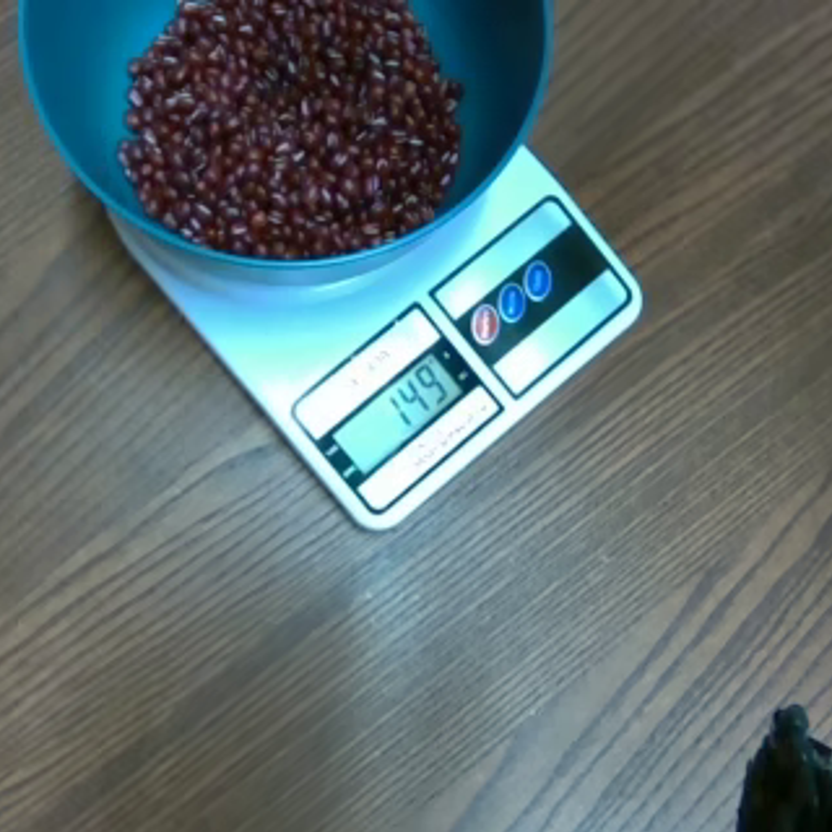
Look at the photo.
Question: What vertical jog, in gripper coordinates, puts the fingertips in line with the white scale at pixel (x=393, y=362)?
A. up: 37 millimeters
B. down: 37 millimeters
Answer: B

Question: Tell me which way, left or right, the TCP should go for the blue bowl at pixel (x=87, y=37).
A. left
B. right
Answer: A

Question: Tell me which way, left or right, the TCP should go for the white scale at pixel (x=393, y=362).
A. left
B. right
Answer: B

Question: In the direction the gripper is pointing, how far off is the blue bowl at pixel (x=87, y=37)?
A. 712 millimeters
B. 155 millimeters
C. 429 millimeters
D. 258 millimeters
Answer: D

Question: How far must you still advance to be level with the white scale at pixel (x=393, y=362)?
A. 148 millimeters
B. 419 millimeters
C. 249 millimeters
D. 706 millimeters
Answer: C

